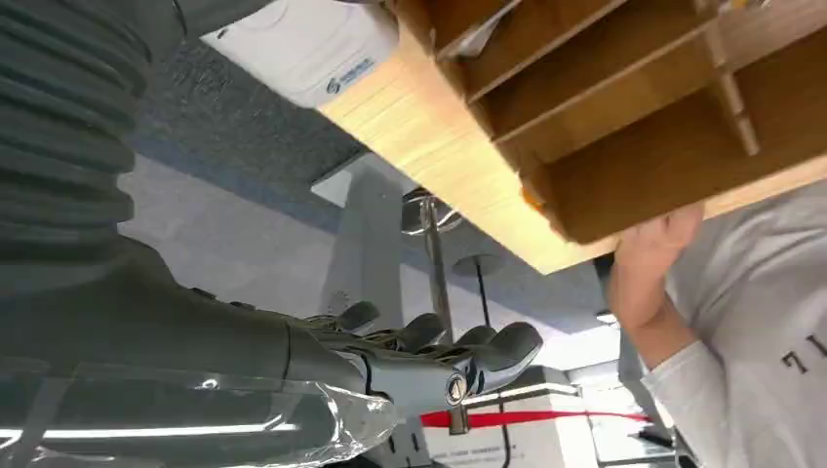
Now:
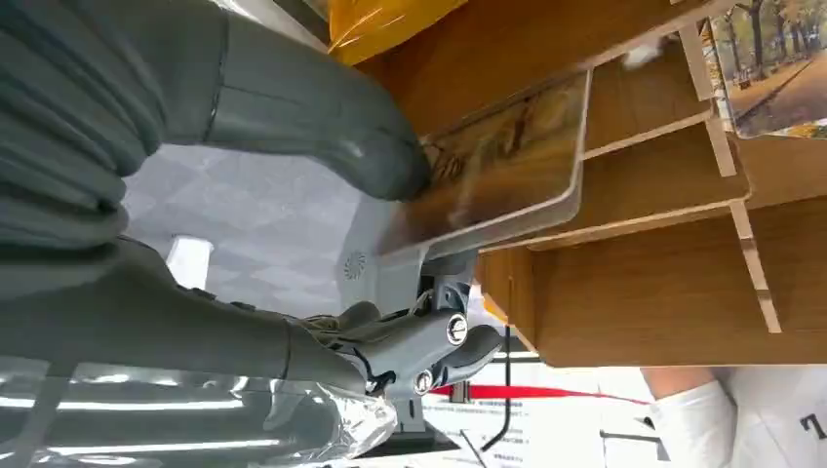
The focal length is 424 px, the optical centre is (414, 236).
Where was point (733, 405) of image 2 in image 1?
[720, 362]
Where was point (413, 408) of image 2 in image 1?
[417, 442]
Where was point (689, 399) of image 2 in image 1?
[680, 360]
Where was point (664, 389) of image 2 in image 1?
[655, 356]
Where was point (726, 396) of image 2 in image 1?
[711, 354]
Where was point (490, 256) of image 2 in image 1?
[520, 154]
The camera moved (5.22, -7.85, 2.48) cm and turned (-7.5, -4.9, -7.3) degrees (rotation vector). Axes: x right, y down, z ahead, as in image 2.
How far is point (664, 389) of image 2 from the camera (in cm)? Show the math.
Same point in image 1: (655, 356)
Lens distortion: small
Corrected for the turn = (655, 356) rotated by (7.5, 4.9, 7.3) degrees = (682, 335)
Disparity in y = 335 - 389 = -54 px
Pixels from centre = 335 - 236 = 99 px
Depth = (focal length * move down - pixels from centre * move ahead) / disparity = (424 * (-7.85) - 99 * 2.48) / (-54) = (-3328.4 - 245.52) / (-54) = -3573.92 / (-54) = 66.2 cm
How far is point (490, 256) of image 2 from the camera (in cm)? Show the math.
Same point in image 1: (520, 154)
Lens distortion: small
Corrected for the turn = (520, 154) rotated by (7.5, 4.9, 7.3) degrees = (578, 109)
Disparity in y = 109 - 256 = -147 px
Pixels from centre = 109 - 236 = -127 px
Depth = (focal length * move down - pixels from centre * move ahead) / disparity = (424 * (-7.85) - (-127) * 2.48) / (-147) = (-3328.4 - (-314.96)) / (-147) = -3013.44 / (-147) = 20.5 cm
